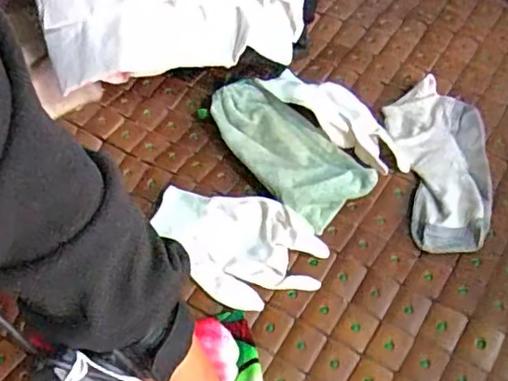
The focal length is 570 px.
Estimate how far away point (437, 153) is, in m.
0.563
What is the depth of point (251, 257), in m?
0.499
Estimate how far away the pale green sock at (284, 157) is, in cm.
57.7
